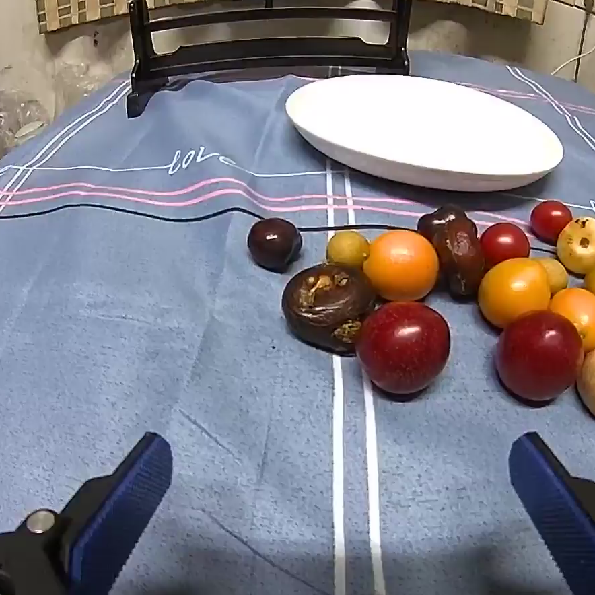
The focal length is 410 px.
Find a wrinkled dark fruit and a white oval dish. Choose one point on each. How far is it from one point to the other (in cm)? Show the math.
Wrinkled dark fruit: pixel (329, 301), depth ≈ 18.6 cm
White oval dish: pixel (400, 128), depth ≈ 36.8 cm
Difference across the image ≈ 18.6 cm
Depth difference = 36.8 - 18.6 = 18.2 cm
Total distance = √(difference across the image² + depth difference²) = √(18.6² + 18.2²) = 26.0 cm
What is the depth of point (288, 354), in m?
0.19
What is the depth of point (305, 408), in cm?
16.9
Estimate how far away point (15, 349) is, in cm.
17.6
